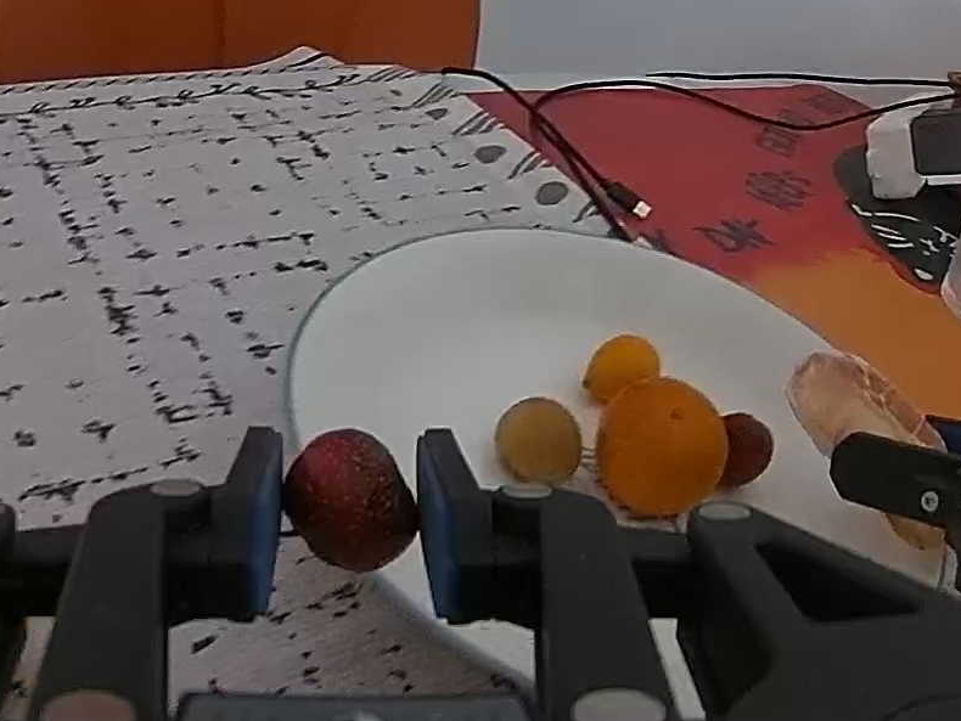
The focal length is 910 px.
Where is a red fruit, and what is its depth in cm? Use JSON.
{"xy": [347, 496], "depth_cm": 12.9}
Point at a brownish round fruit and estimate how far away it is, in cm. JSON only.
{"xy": [535, 435], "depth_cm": 26.0}
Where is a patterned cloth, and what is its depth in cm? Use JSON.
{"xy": [43, 298], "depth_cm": 30.6}
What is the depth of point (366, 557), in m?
0.129
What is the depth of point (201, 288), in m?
0.333
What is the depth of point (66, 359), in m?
0.285
